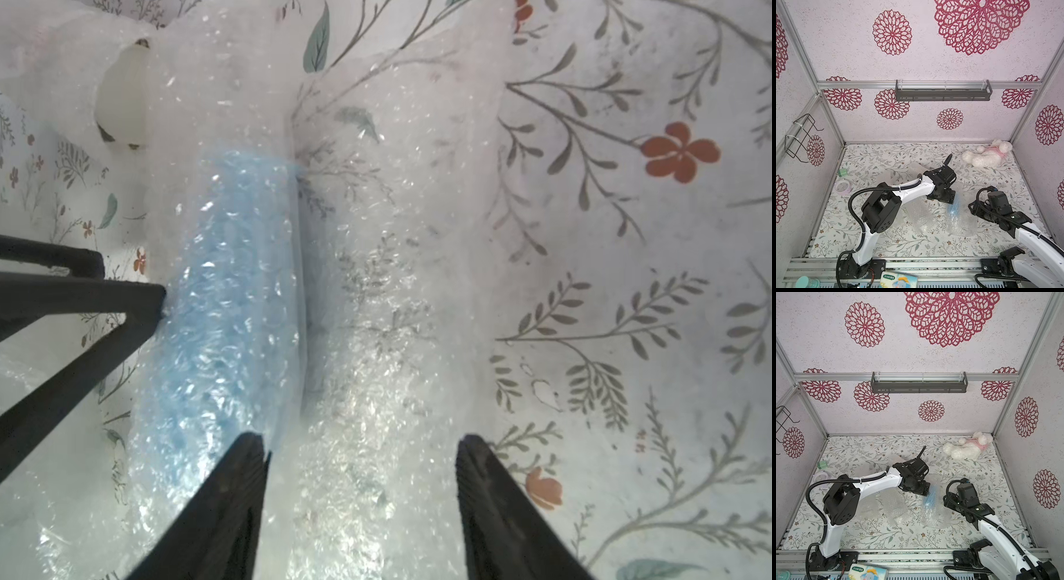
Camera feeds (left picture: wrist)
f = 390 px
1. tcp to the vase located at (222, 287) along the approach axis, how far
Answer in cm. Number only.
6.5
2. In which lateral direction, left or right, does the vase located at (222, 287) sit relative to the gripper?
left
